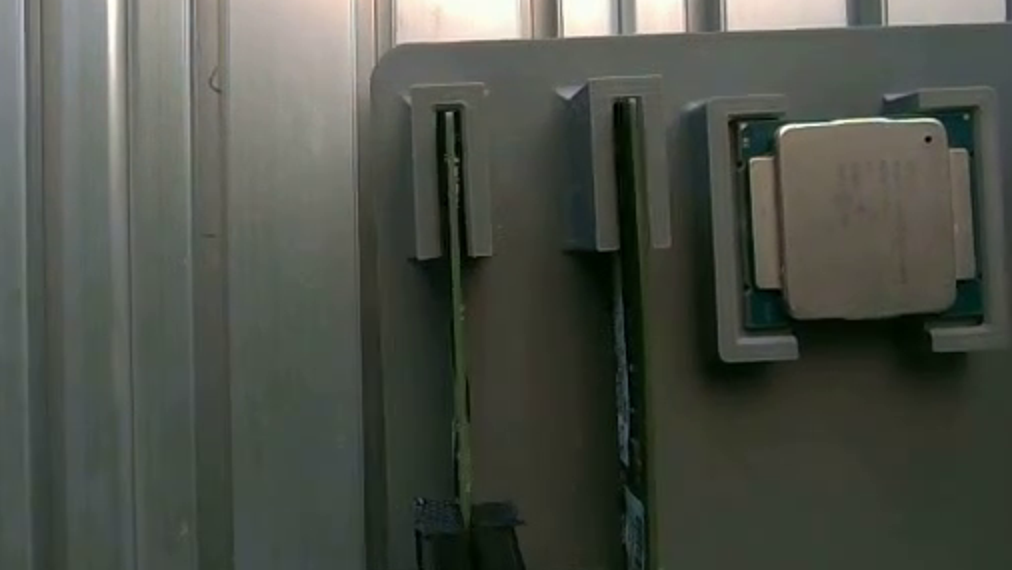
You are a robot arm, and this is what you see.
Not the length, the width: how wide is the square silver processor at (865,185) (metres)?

approx. 0.038 metres

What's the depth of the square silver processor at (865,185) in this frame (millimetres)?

approx. 169 millimetres

